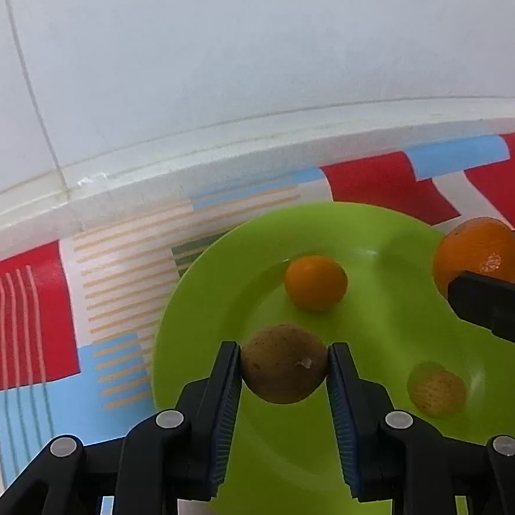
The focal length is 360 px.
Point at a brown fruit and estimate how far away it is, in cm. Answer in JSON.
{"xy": [284, 362], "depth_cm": 10.3}
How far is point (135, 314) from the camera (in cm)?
20.5
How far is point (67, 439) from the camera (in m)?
0.066
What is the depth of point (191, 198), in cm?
24.6
